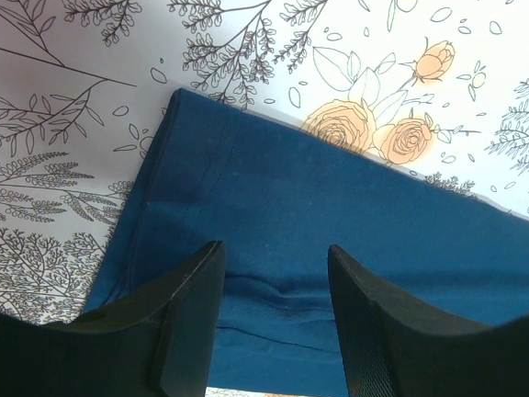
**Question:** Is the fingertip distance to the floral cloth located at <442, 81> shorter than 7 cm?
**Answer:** no

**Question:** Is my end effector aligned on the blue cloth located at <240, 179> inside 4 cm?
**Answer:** yes

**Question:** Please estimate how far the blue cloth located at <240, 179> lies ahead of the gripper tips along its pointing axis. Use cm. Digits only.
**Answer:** 3.5

